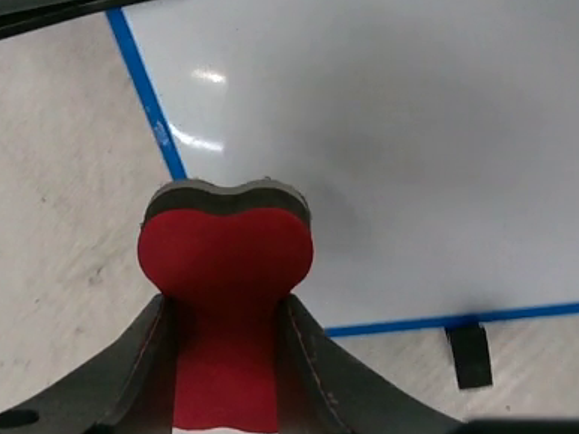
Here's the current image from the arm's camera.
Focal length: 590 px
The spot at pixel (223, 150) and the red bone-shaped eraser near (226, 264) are 7.5 centimeters apart.
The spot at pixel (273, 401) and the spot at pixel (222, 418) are 1.4 centimeters apart.
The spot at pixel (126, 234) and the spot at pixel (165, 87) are 11.9 centimeters apart.
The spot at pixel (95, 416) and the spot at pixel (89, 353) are 23.6 centimeters apart.
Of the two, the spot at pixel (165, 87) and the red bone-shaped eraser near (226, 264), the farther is the spot at pixel (165, 87).
